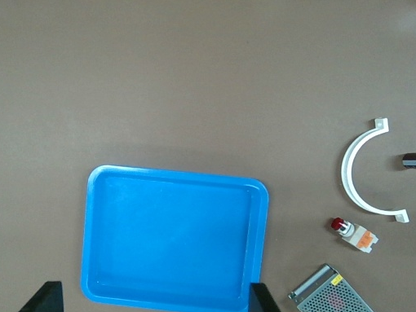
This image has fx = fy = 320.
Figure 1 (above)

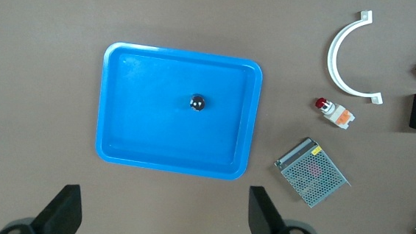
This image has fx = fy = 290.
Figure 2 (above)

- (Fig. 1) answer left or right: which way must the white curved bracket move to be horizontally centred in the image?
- left
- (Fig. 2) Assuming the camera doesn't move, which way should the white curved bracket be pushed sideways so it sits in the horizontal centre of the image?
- left
